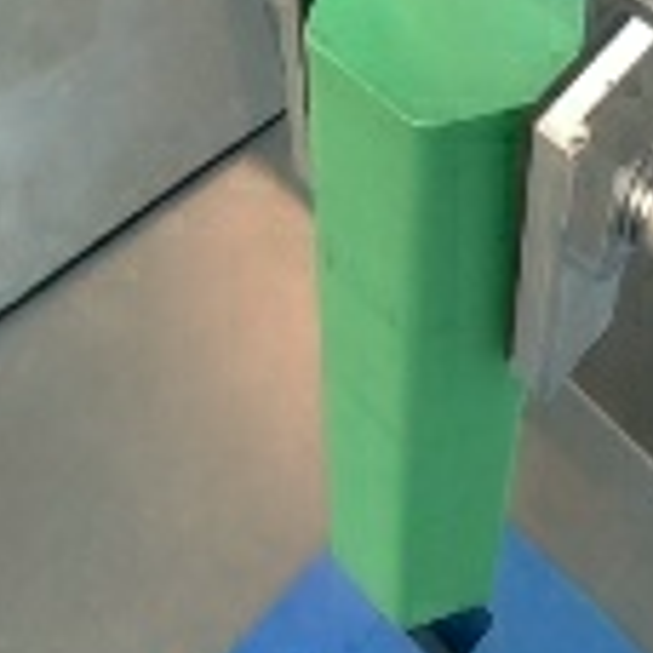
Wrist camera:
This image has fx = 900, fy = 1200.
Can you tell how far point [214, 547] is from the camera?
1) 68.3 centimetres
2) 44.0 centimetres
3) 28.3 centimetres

2

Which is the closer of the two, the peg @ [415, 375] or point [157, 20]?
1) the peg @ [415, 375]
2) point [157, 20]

1

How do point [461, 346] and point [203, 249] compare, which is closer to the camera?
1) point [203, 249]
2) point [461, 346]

2

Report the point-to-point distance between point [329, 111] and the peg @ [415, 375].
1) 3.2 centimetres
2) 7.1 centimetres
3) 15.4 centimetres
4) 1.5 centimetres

1

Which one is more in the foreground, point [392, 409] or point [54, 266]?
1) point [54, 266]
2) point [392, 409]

2

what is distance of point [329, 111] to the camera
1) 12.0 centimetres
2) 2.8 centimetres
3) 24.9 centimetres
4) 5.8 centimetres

1

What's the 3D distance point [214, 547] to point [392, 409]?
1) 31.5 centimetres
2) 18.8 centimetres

1

